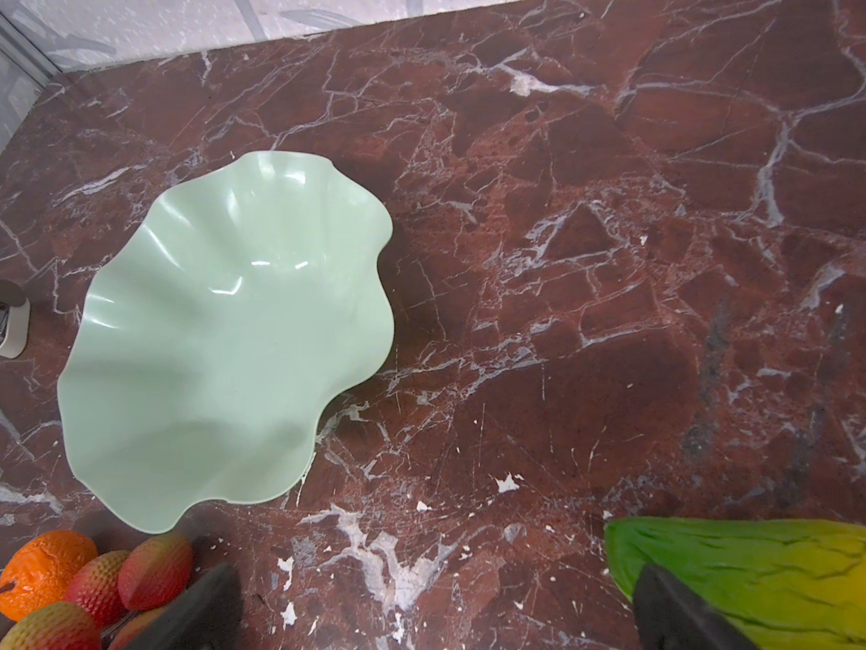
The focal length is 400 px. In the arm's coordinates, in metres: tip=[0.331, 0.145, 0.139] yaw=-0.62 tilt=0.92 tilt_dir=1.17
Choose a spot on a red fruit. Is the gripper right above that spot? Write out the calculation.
Red fruit: at (160, 563)
Where the gripper would land: (499, 560)
Gap right in the picture ≈ -0.186 m
Gap up in the picture ≈ 0.000 m
Picture right, in the arm's axes = (cos(yaw), sin(yaw)) = (cos(-0.62), sin(-0.62)) = (0.814, -0.581)
Picture up, in the arm's axes = (-sin(yaw), cos(yaw)) = (0.581, 0.814)
Move = gap right * picture right + gap up * picture up = -0.186 * (0.814, -0.581) + 0.000 * (0.581, 0.814) = (-0.151, 0.108) m
New position = tip + move = (0.331, 0.145) + (-0.151, 0.108) = (0.180, 0.253) m
Distance to move = sqrt((-0.151)^2 + 0.108^2) = 0.186 m
Lined up (within 0.02 m)? 0.186 >= 0.02, so no
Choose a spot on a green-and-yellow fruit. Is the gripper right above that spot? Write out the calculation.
Green-and-yellow fruit: at (834, 592)
Where the gripper would land: (499, 560)
Gap right in the picture ≈ 0.123 m
Gap up in the picture ≈ -0.008 m
Picture right, in the arm's axes = (cos(yaw), sin(yaw)) = (cos(-0.62), sin(-0.62)) = (0.814, -0.581)
Picture up, in the arm's axes = (-sin(yaw), cos(yaw)) = (0.581, 0.814)
Move = gap right * picture right + gap up * picture up = 0.123 * (0.814, -0.581) + (-0.008) * (0.581, 0.814) = (0.095, -0.078) m
New position = tip + move = (0.331, 0.145) + (0.095, -0.078) = (0.426, 0.067) m
Distance to move = sqrt(0.095^2 + (-0.078)^2) = 0.123 m
Lined up (within 0.02 m)? 0.123 >= 0.02, so no
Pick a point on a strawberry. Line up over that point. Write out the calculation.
Strawberry: at (93, 587)
Where the gripper would land: (499, 560)
Gap right in the picture ≈ -0.224 m
Gap up in the picture ≈ -0.011 m
Picture right, in the arm's axes = (cos(yaw), sin(yaw)) = (cos(-0.62), sin(-0.62)) = (0.814, -0.581)
Picture up, in the arm's axes = (-sin(yaw), cos(yaw)) = (0.581, 0.814)
Move = gap right * picture right + gap up * picture up = -0.224 * (0.814, -0.581) + (-0.011) * (0.581, 0.814) = (-0.189, 0.121) m
New position = tip + move = (0.331, 0.145) + (-0.189, 0.121) = (0.142, 0.266) m
Distance to move = sqrt((-0.189)^2 + 0.121^2) = 0.224 m
Lined up before moving (within 0.02 m)? 0.224 >= 0.02, so no
